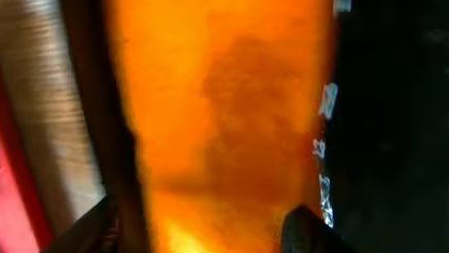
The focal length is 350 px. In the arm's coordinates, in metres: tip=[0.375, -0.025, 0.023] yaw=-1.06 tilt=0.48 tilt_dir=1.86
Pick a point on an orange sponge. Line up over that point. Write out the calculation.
Orange sponge: pixel (226, 75)
Where the gripper would land: (200, 212)
Gap right in the picture ≈ 0.005 m
Gap up in the picture ≈ 0.038 m
Picture right, in the arm's axes = (cos(yaw), sin(yaw)) = (cos(-1.06), sin(-1.06)) = (0.489, -0.872)
Picture up, in the arm's axes = (-sin(yaw), cos(yaw)) = (0.872, 0.489)
Move = gap right × picture right + gap up × picture up = 0.005 × (0.489, -0.872) + 0.038 × (0.872, 0.489) = (0.036, 0.014) m
New position = tip + move = (0.375, -0.025) + (0.036, 0.014) = (0.411, -0.011) m
Length of the move = √(0.036² + 0.014²) = 0.039 m
Already lined up (within 0.02 m)? 0.039 ≥ 0.02, so no
